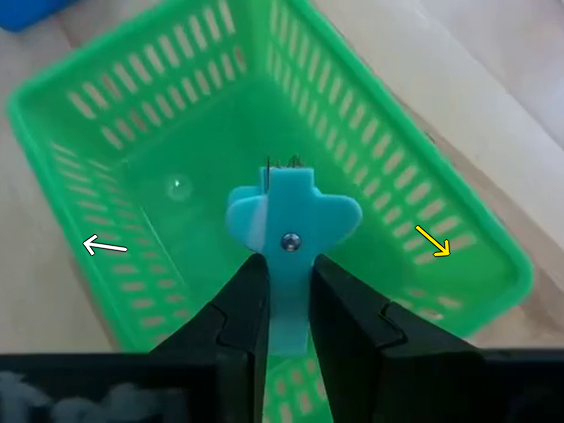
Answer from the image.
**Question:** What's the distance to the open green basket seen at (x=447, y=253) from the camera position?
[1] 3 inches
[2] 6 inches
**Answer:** 2

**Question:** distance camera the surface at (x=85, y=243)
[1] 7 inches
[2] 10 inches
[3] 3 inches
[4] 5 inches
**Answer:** 4

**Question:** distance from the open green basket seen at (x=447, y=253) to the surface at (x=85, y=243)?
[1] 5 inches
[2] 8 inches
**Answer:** 1

